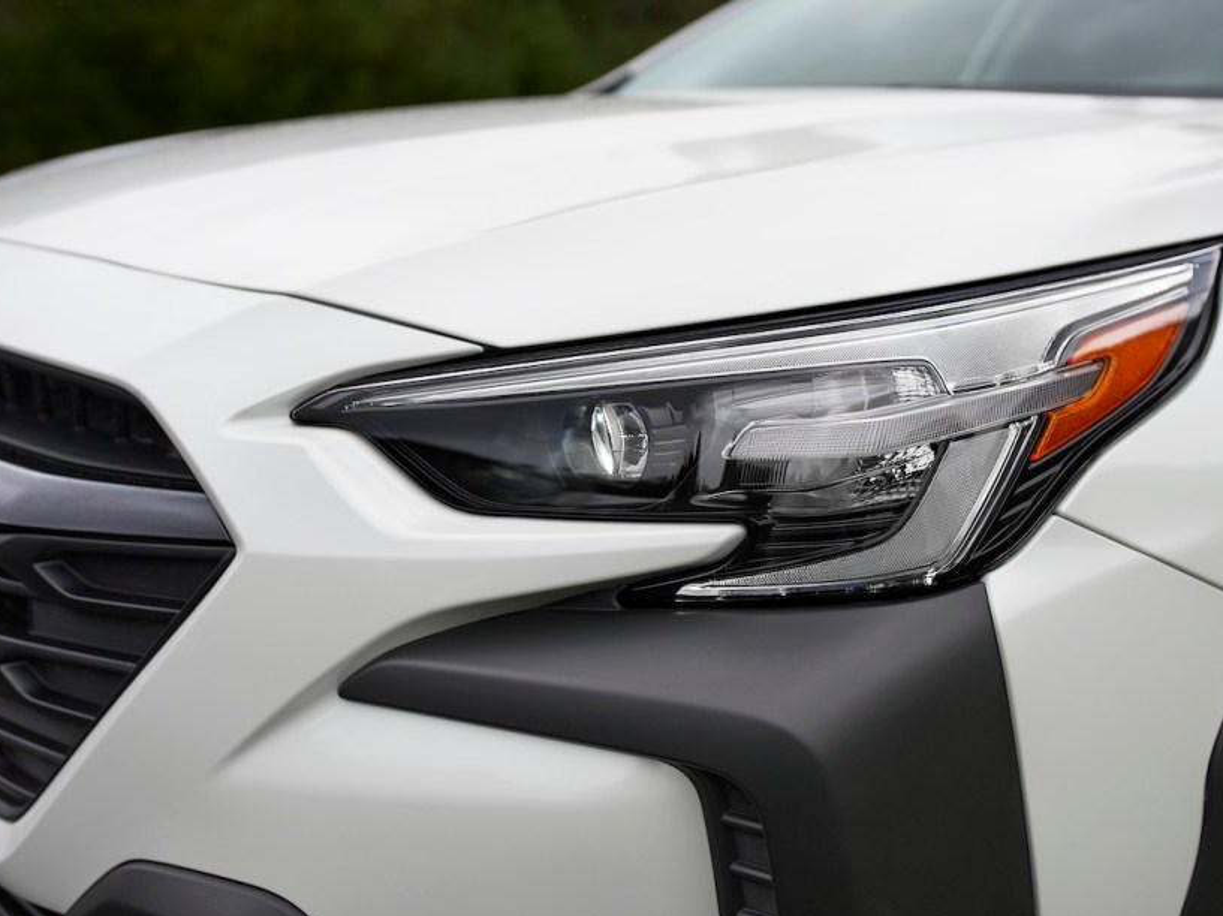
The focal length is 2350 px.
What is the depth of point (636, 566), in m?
1.509
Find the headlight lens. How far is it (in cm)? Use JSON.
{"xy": [810, 427], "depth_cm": 154.2}
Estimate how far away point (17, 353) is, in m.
1.644
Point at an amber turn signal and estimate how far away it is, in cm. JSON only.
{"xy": [1117, 373], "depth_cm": 158.5}
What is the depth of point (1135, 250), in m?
1.627
